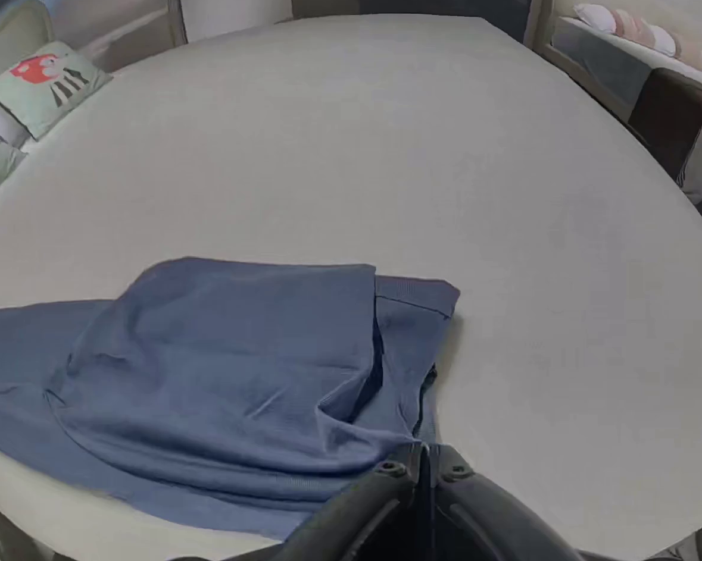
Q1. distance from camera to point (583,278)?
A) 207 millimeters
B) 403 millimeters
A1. A

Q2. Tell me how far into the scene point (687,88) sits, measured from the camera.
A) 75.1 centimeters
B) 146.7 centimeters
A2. A

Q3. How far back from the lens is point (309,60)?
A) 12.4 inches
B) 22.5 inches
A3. B

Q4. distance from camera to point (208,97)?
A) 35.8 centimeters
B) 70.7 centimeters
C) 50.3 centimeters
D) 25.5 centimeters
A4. C

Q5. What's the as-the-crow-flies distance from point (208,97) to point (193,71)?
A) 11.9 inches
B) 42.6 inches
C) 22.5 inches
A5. A

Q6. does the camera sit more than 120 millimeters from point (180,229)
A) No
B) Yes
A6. B

